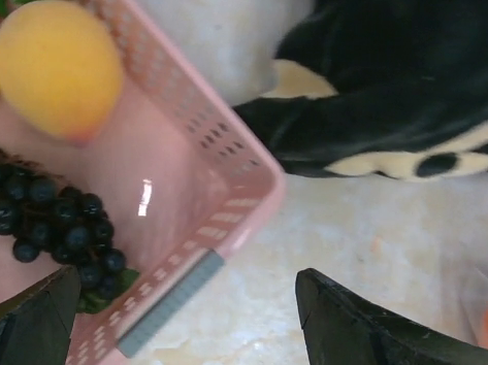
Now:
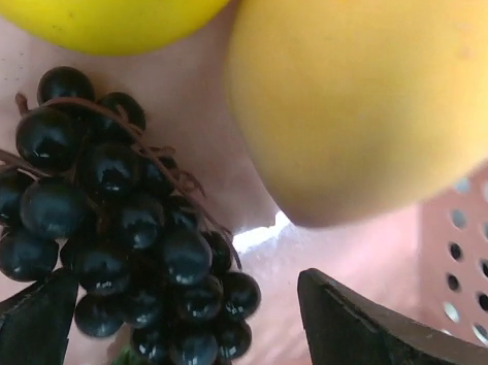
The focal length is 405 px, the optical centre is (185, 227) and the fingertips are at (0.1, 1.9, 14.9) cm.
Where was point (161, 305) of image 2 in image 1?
[49, 225]
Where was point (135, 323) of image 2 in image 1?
[40, 241]
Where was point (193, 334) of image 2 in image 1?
[71, 228]
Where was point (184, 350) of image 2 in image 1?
[69, 236]
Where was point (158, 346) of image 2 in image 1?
[65, 252]
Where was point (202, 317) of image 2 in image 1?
[70, 216]
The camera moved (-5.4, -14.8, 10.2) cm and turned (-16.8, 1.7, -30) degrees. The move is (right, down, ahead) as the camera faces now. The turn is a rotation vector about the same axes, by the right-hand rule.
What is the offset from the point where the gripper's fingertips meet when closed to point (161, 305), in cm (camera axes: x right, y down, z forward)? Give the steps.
Match in image 1: (49, 225)
Lens distortion: small
Without the rotation = (49, 225) rotated by (16.8, -1.7, 30) degrees = (79, 29)
Shift in y = 29 - 305 = -276 px
Pixels from centre = 29 - 227 = -198 px
Depth = (focal length · move down - pixels from centre · move ahead) / shift = (405 · (-14.8) - (-198) · 10.2) / (-276) = (-5994 - (-2019.6)) / (-276) = -3974.4 / (-276) = 14.4 cm
Right of the camera = (x - centre x) · depth / focal length = (161 - 185) · 14.4 / 405 = -0.9 cm
Down from the camera = (y - centre y) · depth / focal length = (305 - 227) · 14.4 / 405 = 2.8 cm
Offset = (right, down, depth) - fingertips = (-0.9, 2.8, 14.4) - (0.1, 1.9, 14.9) = (-1.0, 0.9, -0.5) cm
Between the fingers? yes
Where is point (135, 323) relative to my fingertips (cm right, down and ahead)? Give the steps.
Match in image 1: (40, 241)
Lens distortion: small
Without the rotation = (40, 241) rotated by (16.8, -1.7, 30) degrees = (63, 40)
Shift in y = 40 - 323 = -283 px
Pixels from centre = 40 - 227 = -187 px
Depth = (focal length · move down - pixels from centre · move ahead) / shift = (405 · (-14.8) - (-187) · 10.2) / (-283) = (-5994 - (-1907.4)) / (-283) = -4086.6 / (-283) = 14.4 cm
Right of the camera = (x - centre x) · depth / focal length = (135 - 185) · 14.4 / 405 = -1.8 cm
Down from the camera = (y - centre y) · depth / focal length = (323 - 227) · 14.4 / 405 = 3.4 cm
Offset = (right, down, depth) - fingertips = (-1.8, 3.4, 14.4) - (0.1, 1.9, 14.9) = (-1.9, 1.5, -0.5) cm
Between the fingers? yes
